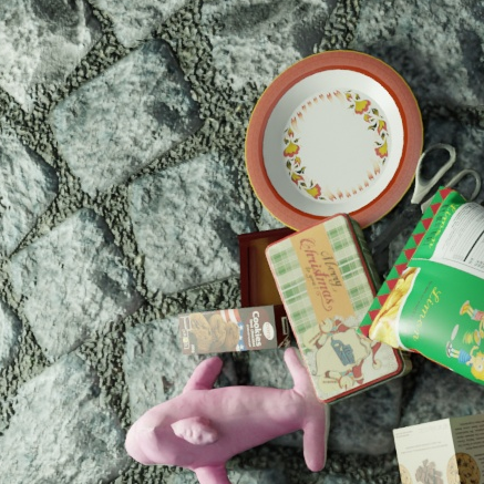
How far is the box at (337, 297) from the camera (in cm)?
118.6
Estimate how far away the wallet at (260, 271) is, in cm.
126.2
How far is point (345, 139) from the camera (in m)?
1.235
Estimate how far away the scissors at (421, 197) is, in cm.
120.1
